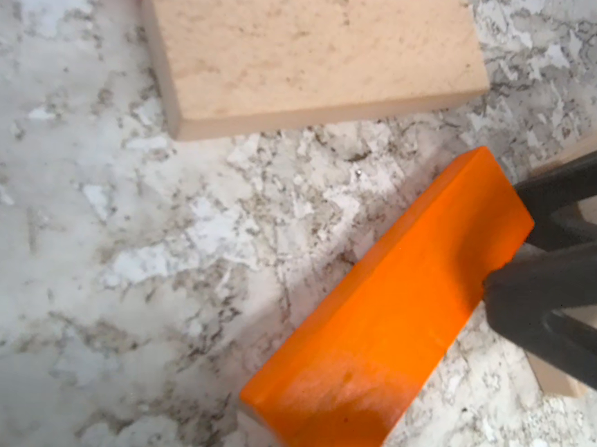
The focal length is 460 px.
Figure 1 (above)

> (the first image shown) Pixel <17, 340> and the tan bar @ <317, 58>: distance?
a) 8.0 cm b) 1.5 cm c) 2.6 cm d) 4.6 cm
a)
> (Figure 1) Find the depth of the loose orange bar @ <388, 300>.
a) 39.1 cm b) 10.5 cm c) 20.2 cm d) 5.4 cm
b)
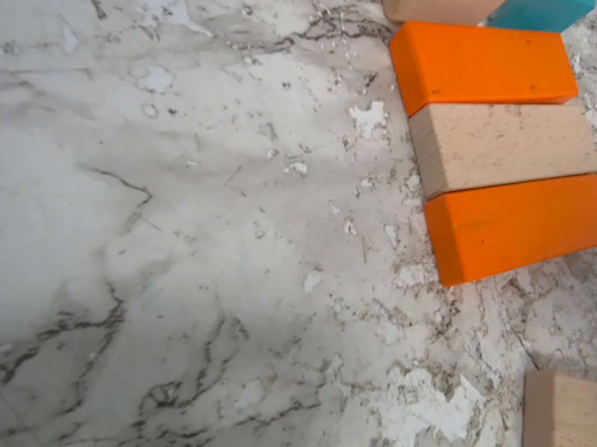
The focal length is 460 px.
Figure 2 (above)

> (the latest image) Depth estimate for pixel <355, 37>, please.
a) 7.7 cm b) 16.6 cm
b)
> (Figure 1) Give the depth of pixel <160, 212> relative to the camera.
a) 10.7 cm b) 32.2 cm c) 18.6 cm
a)
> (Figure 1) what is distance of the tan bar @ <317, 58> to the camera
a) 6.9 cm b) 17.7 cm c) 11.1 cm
c)
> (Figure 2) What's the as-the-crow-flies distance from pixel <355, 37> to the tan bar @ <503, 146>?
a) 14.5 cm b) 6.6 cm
b)
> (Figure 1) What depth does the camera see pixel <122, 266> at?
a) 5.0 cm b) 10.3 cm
b)
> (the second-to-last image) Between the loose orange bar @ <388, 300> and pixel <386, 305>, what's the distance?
0.1 cm
